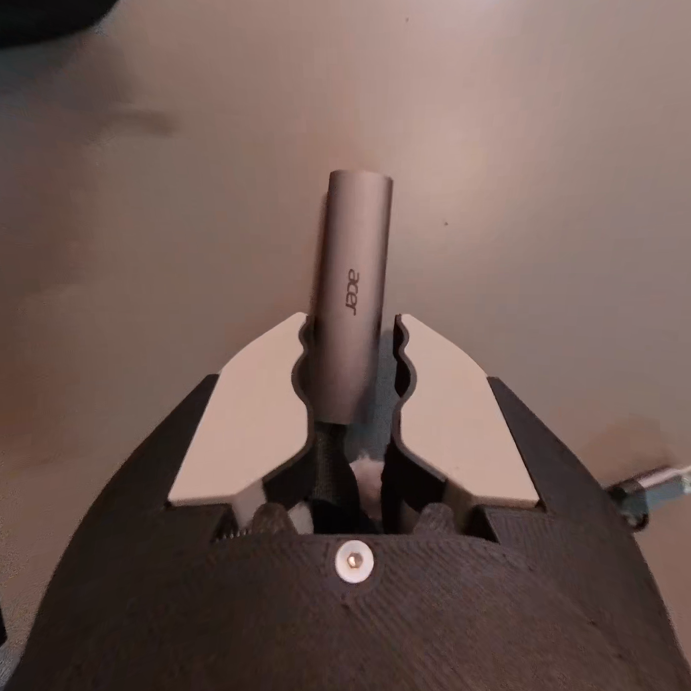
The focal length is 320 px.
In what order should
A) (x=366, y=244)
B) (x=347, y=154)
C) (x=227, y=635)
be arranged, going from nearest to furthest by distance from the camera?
1. (x=227, y=635)
2. (x=366, y=244)
3. (x=347, y=154)

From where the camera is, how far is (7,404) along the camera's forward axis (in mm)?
140

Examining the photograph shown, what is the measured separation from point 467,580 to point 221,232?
153 millimetres

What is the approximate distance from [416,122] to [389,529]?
0.194 metres

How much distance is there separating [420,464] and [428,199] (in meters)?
0.133

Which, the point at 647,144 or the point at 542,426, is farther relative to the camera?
the point at 647,144

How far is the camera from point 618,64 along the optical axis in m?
0.166

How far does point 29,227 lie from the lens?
0.145 metres

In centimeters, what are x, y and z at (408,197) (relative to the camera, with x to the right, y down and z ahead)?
(3.1, -7.2, 15.6)

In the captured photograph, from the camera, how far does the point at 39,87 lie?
0.149m

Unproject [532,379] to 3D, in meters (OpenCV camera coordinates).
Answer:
(0.091, 0.016, 0.153)

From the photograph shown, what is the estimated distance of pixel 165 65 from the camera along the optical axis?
153mm

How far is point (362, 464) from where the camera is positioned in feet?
0.480

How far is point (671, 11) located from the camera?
169mm

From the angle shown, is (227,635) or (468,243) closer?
(227,635)

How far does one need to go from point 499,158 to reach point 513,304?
0.246 feet

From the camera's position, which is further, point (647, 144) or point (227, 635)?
point (647, 144)

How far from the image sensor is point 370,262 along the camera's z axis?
0.445ft

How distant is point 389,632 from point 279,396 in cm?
5.5

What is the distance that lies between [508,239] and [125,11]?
0.213 metres

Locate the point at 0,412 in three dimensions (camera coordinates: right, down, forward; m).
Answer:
(-0.143, 0.028, 0.140)

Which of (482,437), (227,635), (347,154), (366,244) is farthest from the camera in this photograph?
(347,154)

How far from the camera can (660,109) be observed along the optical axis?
6.51 inches
